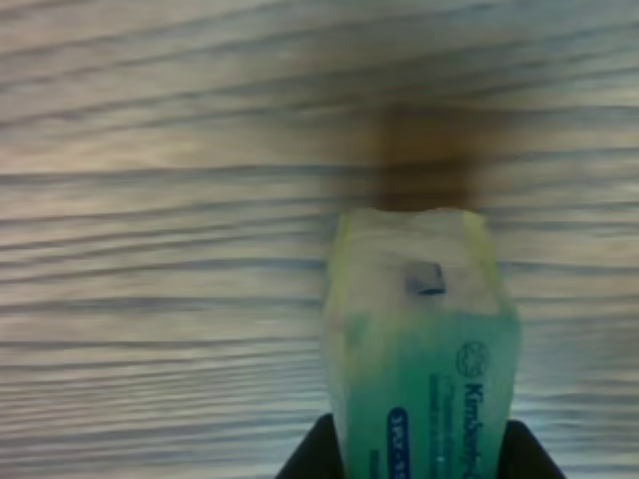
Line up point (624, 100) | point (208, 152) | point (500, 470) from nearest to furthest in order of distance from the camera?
point (500, 470) < point (624, 100) < point (208, 152)

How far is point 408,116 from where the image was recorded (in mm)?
139

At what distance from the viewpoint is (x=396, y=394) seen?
0.259ft

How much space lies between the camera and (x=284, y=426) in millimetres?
165

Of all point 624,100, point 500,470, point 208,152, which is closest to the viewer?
point 500,470

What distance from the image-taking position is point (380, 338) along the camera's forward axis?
7.9cm

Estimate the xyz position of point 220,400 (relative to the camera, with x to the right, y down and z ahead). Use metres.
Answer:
(-0.023, 0.039, 0.166)

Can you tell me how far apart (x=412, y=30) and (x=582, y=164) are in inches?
1.85

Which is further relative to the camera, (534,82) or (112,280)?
(112,280)

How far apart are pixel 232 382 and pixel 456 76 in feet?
0.294

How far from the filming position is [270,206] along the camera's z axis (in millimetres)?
150

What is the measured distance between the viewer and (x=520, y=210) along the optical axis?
0.459 feet

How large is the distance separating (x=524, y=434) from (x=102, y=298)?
0.366 feet

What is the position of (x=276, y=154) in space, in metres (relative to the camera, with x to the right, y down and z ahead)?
(-0.009, -0.019, 0.147)

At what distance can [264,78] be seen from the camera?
0.469 ft

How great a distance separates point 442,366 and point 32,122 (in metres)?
0.116

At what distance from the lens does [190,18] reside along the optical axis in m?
0.143

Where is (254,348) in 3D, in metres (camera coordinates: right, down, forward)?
(-0.014, 0.026, 0.160)

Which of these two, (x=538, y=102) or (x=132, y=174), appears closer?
(x=538, y=102)

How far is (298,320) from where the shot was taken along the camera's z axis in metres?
0.157
